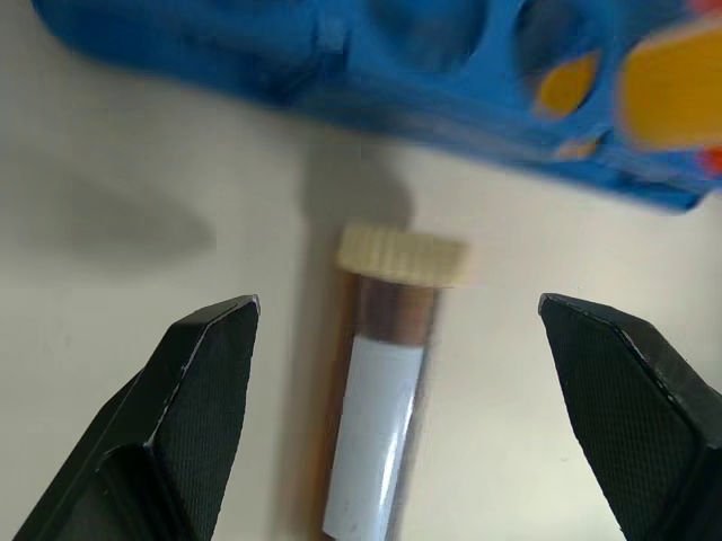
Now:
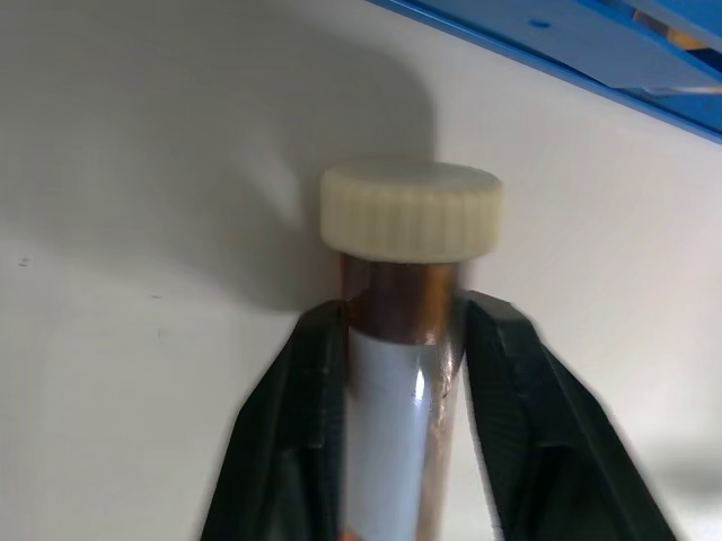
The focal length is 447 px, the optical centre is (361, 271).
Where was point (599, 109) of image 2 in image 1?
[482, 179]
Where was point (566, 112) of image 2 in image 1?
[458, 183]
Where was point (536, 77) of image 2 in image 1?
[430, 161]
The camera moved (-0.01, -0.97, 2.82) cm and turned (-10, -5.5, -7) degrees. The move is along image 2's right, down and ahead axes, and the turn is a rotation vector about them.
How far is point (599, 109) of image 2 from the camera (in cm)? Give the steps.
In image 1: (482, 179)
Lens distortion: small
With the camera's turn undone = (482, 179) rotated by (10, 5.5, 7) degrees = (553, 109)
Disparity in x = 553 - 599 = -46 px
Pixels from centre = 553 - 361 = 192 px
Depth = (focal length * move right - pixels from centre * move ahead) / disparity = (447 * (-0.01) - 192 * 2.82) / (-46) = (-4.47 - 541.44) / (-46) = -545.91 / (-46) = 11.9 cm
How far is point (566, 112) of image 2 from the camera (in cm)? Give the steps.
In image 1: (458, 183)
Lens distortion: small
With the camera's turn undone = (458, 183) rotated by (10, 5.5, 7) degrees = (526, 111)
Disparity in x = 526 - 566 = -40 px
Pixels from centre = 526 - 361 = 165 px
Depth = (focal length * move right - pixels from centre * move ahead) / disparity = (447 * (-0.01) - 165 * 2.82) / (-40) = (-4.47 - 465.3) / (-40) = -469.77 / (-40) = 11.7 cm
